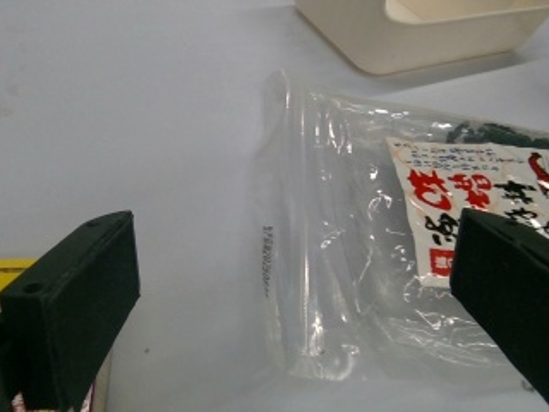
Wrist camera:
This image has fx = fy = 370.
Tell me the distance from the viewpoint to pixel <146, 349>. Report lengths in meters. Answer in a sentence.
Along the camera's viewing axis, pixel <146, 349> is 0.147 metres out.

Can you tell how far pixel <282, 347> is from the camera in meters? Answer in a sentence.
The range from the camera to pixel <282, 347> is 0.158 metres.

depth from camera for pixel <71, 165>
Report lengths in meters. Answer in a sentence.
The distance from the camera to pixel <71, 165> is 0.195 metres.

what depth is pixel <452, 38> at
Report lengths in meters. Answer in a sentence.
Pixel <452, 38> sits 0.301 metres from the camera.

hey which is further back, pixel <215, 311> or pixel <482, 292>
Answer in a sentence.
Between pixel <482, 292> and pixel <215, 311>, the one that lies farther from the camera is pixel <215, 311>.

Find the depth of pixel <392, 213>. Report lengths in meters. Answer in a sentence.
Pixel <392, 213> appears at a camera distance of 0.218 metres.

